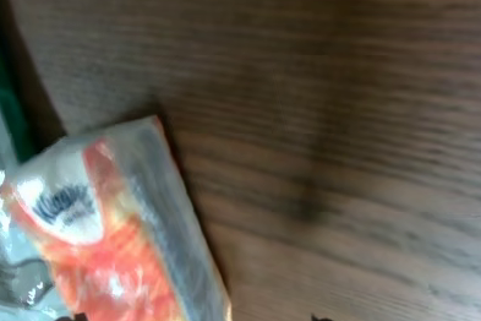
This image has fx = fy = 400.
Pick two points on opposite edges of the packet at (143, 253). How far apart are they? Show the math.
Actual span ≈ 4.6 cm
Endpoints: (57, 288), (199, 231)
Span in pixels = √((199 - 57)² + (288 - 231)²) = 153 px
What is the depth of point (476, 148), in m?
0.085
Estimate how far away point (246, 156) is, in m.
0.110
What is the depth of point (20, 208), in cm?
11.3
